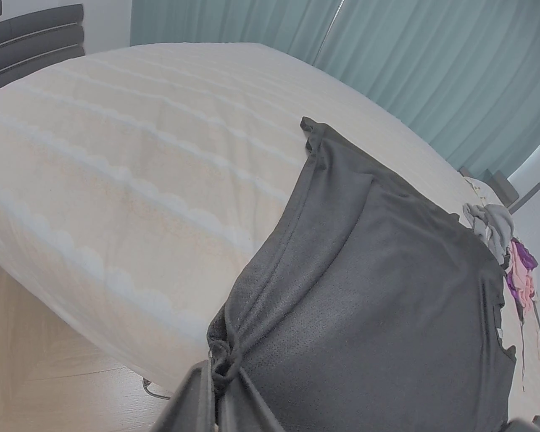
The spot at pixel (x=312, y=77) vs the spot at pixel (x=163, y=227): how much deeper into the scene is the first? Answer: 67cm
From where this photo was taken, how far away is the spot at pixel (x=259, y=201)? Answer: 20cm
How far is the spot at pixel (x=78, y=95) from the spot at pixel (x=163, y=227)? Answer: 27cm
